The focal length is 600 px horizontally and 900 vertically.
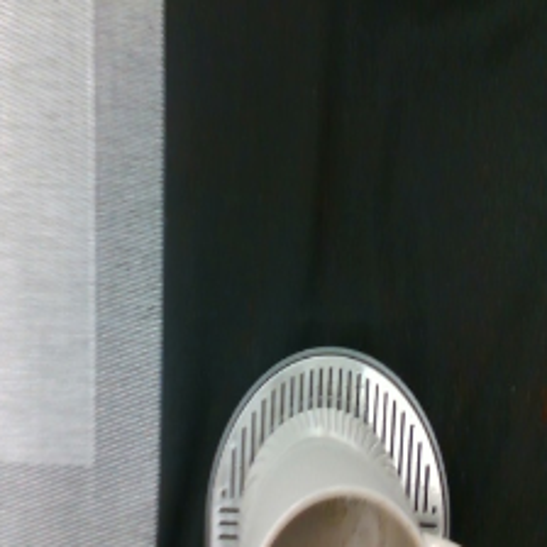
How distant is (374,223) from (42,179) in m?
0.205

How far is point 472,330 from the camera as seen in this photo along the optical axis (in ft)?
1.268

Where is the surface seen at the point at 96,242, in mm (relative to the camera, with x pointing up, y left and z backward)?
(13, 115, -373)

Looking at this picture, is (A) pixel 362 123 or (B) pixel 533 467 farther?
(B) pixel 533 467

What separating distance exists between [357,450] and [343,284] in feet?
0.251

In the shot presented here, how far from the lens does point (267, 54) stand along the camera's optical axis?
14.40 inches

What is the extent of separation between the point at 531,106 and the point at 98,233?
27.3 cm

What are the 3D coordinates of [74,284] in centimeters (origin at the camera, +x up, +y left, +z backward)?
(-0.4, 12.9, -37.5)

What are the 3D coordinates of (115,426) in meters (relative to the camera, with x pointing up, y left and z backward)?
(-0.065, 0.106, -0.384)

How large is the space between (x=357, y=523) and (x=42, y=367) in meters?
0.205

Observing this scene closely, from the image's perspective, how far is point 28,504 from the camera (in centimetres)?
38.7

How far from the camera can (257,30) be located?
1.195ft

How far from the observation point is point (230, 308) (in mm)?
379

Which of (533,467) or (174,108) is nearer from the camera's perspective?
(174,108)

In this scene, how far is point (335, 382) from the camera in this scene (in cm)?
36.1

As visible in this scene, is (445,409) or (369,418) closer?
(369,418)

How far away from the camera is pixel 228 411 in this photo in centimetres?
38.4

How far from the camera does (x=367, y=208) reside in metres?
0.377

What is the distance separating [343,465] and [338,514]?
62mm

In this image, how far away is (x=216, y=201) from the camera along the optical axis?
1.222 ft

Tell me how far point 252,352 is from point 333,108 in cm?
11.4
